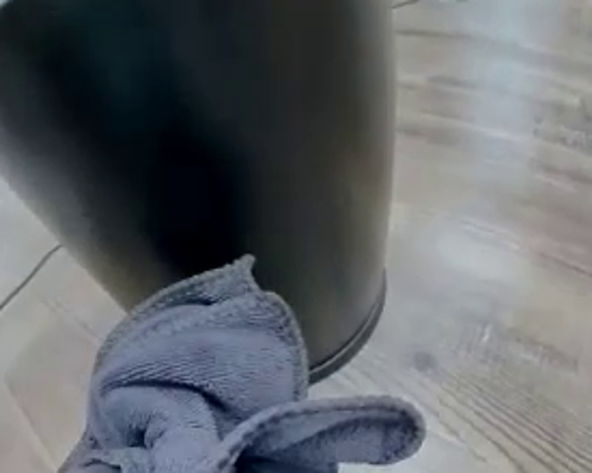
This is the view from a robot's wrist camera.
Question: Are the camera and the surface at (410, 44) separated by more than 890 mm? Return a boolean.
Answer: False

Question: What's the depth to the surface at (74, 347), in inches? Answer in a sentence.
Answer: From the lens, the surface at (74, 347) is about 10.8 in away.

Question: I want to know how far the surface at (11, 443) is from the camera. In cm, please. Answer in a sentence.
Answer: The distance between the lens and the surface at (11, 443) is 19.4 cm.

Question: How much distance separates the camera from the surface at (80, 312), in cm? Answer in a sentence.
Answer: In this image, the depth of the surface at (80, 312) is roughly 30.5 cm.

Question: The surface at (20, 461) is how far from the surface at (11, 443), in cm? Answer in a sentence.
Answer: A straight line from the surface at (11, 443) to the surface at (20, 461) would be 2.5 cm long.

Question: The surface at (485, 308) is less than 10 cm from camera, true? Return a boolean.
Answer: False

